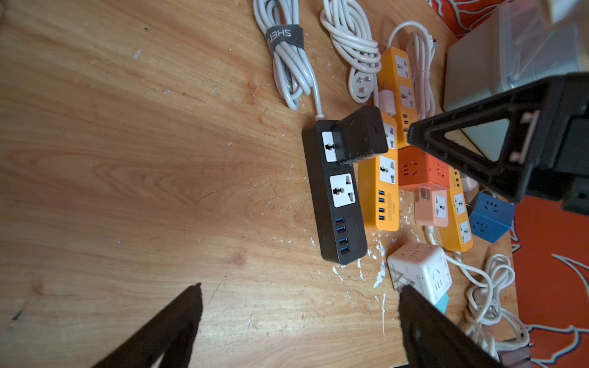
the point at (178, 223) depth estimate: 7.1 in
the point at (286, 319) range from camera: 8.6 in
measured depth of the point at (164, 216): 6.9 in
sensor-to-point at (128, 161) distance: 6.6 in
less depth (the point at (360, 312) vs the point at (132, 303)): The point at (132, 303)
depth of the point at (278, 184): 9.2 in
